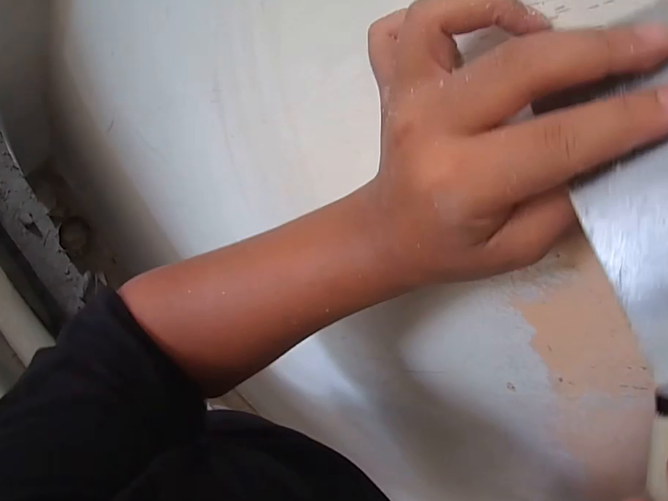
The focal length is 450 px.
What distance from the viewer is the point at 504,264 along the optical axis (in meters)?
0.16

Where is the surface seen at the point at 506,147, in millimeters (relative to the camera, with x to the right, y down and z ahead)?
(51, -31, 125)

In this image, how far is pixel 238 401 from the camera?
1279 mm

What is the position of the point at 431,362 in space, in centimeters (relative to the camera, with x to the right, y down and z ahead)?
(8.1, 9.5, 36.6)

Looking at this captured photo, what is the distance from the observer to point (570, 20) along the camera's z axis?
12.8cm

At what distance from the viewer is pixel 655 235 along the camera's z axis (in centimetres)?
10.8

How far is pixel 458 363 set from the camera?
1.097 feet

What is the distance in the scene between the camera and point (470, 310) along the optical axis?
28.4 centimetres

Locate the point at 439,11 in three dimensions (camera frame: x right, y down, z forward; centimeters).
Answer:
(3.2, -8.0, 13.2)

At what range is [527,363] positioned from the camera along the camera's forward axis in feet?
0.91

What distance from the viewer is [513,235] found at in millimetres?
151

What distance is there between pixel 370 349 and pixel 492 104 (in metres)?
0.33

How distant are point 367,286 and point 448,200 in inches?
3.22

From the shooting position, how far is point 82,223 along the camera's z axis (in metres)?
1.27

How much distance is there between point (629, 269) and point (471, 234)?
0.185 ft
